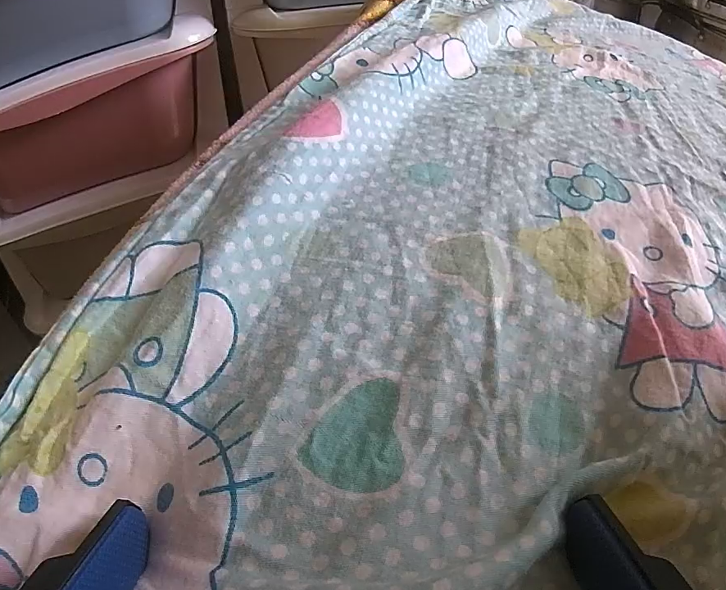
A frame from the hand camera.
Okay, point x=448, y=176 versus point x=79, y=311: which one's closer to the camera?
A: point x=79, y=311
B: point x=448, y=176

A

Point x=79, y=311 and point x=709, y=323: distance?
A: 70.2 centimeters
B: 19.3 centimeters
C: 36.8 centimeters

B

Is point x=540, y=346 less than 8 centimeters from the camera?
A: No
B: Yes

A

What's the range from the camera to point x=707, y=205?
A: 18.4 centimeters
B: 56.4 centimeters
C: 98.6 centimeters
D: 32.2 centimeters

A

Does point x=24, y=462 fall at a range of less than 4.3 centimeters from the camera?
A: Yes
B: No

B

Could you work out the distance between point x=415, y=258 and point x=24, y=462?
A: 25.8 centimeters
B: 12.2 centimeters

B

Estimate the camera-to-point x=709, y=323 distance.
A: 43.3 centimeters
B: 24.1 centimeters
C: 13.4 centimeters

C

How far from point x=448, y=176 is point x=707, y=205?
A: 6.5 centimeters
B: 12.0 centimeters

B

